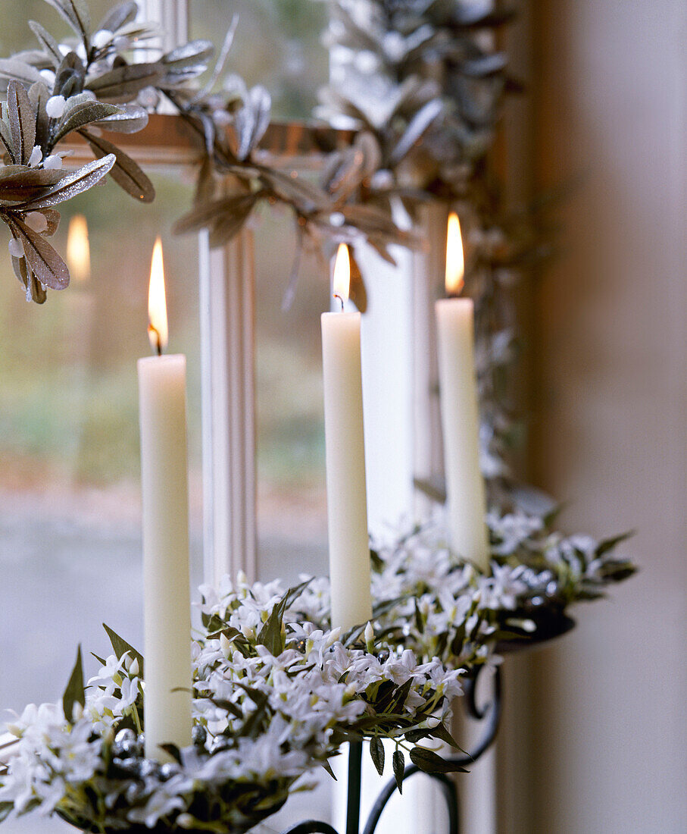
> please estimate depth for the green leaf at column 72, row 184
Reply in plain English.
The camera depth at the green leaf at column 72, row 184 is 0.548 m.
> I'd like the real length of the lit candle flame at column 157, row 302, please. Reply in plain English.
A ruler laid along the lit candle flame at column 157, row 302 would read about 0.051 m.
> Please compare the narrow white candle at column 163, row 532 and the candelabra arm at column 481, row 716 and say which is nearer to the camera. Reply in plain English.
In this photo, of the narrow white candle at column 163, row 532 and the candelabra arm at column 481, row 716, the one closer to the camera is the narrow white candle.
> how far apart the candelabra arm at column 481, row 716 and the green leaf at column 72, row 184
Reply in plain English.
From the candelabra arm at column 481, row 716 to the green leaf at column 72, row 184 it is 0.400 m.
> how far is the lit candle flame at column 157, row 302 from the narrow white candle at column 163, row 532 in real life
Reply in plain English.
A straight line from the narrow white candle at column 163, row 532 to the lit candle flame at column 157, row 302 would be 0.103 m long.
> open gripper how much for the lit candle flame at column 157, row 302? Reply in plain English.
The lit candle flame at column 157, row 302 is approximately 0.008 m in width.
